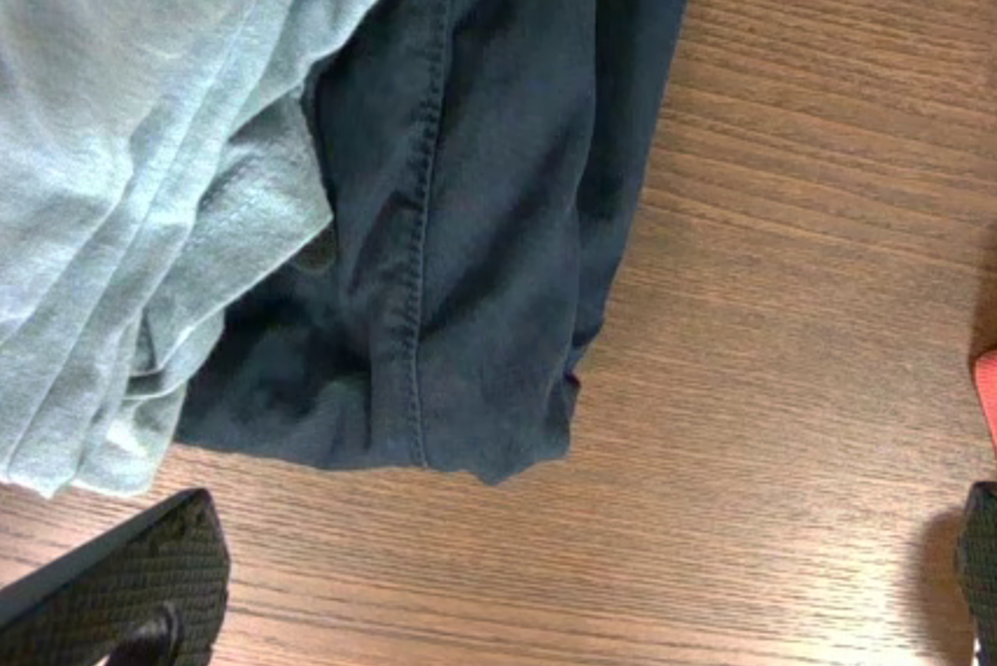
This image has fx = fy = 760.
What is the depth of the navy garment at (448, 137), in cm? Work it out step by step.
Actual span ≈ 8.2 cm
Edge pixels: (313, 99), (638, 192)
Span in the image = sqrt((638 - 313)^2 + (192 - 99)^2) = 338 px
Distance = focal length * actual span / span in the image = 760 * 8.2 / 338 = 18.4 cm
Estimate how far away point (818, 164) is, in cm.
21.4
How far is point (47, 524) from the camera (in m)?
0.249
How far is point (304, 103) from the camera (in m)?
0.169
